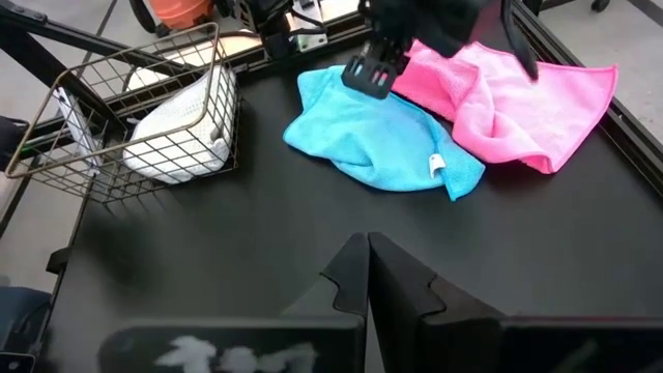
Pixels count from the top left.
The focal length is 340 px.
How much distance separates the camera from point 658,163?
33.0 centimeters
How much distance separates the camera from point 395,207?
39.4 centimeters
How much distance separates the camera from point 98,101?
57.7 centimeters
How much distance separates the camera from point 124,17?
294.8 centimeters
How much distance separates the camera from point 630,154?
35.4 centimeters
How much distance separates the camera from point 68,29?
49.5 centimeters
